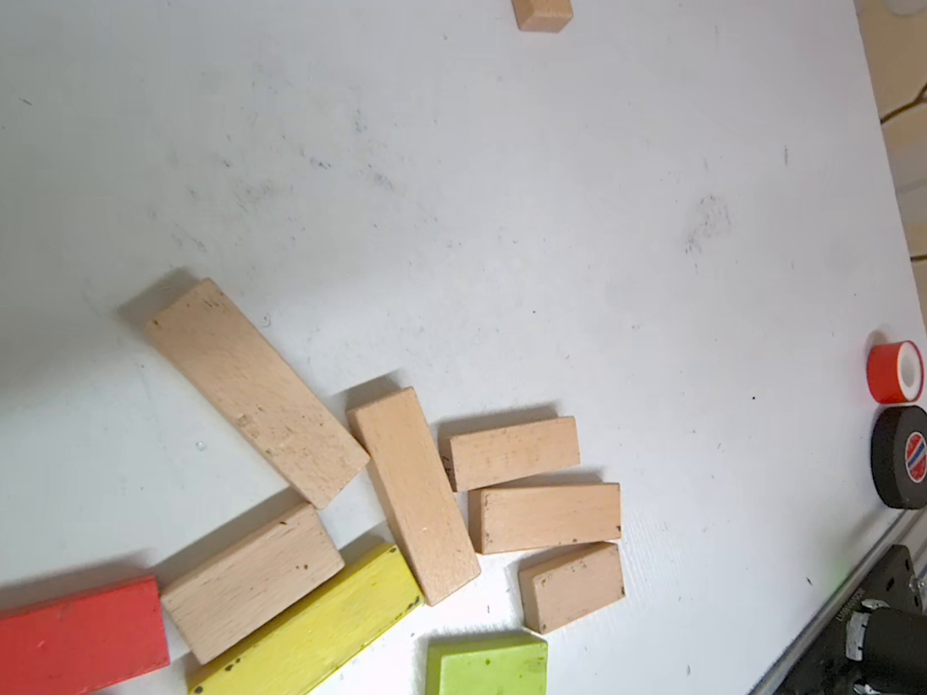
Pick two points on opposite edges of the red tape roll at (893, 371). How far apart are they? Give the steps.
True span: about 4.9 cm
Edge pixels: (891, 343), (900, 403)
Span in pixels = sqrt((900 - 891)^2 + (403 - 343)^2) = 61 px
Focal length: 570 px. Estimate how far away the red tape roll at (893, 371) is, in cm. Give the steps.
Depth = focal length * true span / span in pixels = 570 * 4.9 / 61 = 45.8 cm
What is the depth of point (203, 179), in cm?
22.2
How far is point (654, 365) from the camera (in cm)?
35.1
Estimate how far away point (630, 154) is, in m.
0.347
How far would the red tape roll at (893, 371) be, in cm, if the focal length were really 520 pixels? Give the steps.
Depth = focal length * true span / span in pixels = 520 * 4.9 / 61 = 41.8 cm
